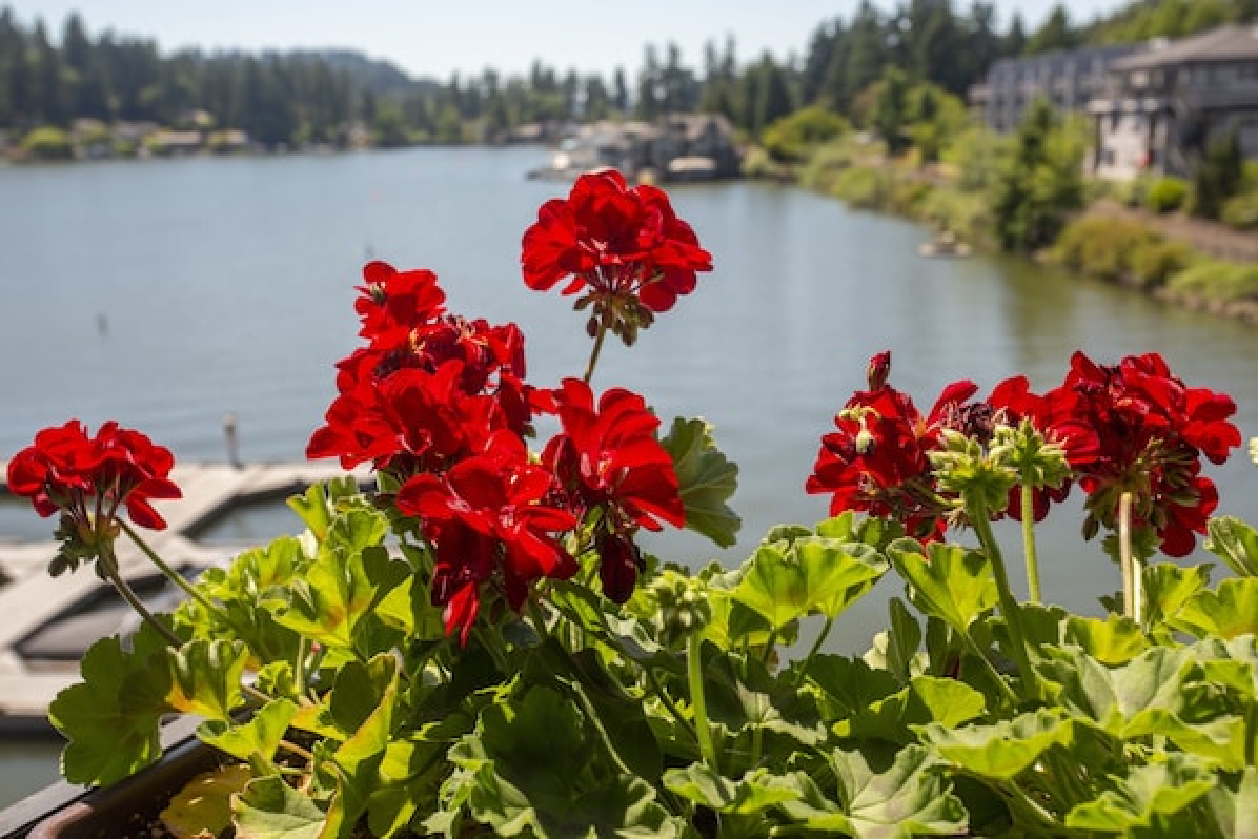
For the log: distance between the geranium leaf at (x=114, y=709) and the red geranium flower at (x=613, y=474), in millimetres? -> 325 millimetres
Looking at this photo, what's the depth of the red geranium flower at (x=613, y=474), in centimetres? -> 91.5 centimetres
